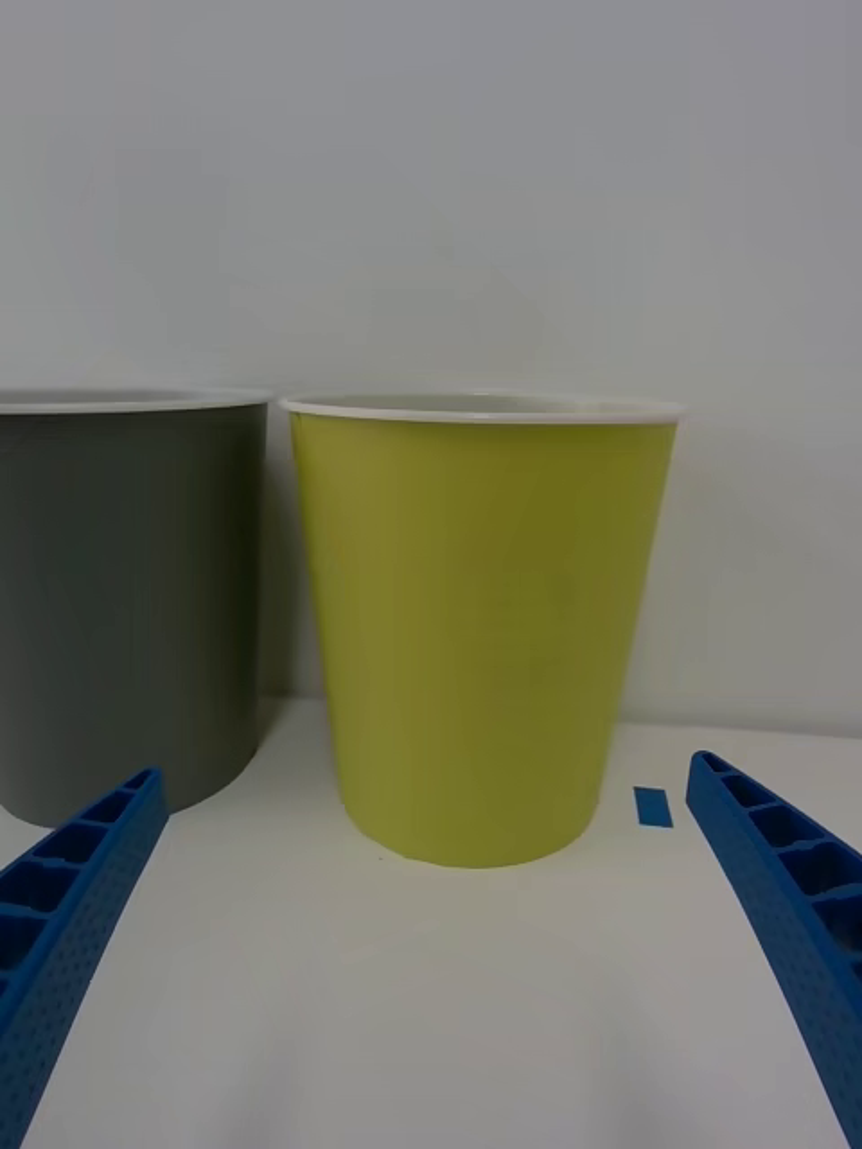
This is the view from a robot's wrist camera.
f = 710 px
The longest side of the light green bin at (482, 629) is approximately 278 mm.
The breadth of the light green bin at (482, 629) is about 162 mm.
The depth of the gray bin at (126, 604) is 347 mm.
